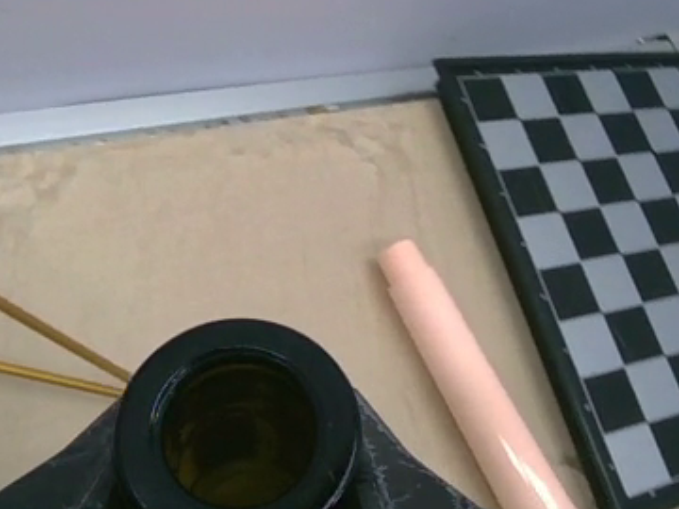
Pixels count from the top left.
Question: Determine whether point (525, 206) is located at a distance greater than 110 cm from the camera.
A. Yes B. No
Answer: B.

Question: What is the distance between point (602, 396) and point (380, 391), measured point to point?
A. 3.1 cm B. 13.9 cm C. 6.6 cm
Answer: B.

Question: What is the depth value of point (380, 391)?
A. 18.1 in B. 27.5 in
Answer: A.

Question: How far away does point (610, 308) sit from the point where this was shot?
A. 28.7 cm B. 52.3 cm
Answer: B.

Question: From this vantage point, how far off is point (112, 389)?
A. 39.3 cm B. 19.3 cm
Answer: A.

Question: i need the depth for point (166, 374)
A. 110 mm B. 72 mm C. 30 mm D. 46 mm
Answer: A.

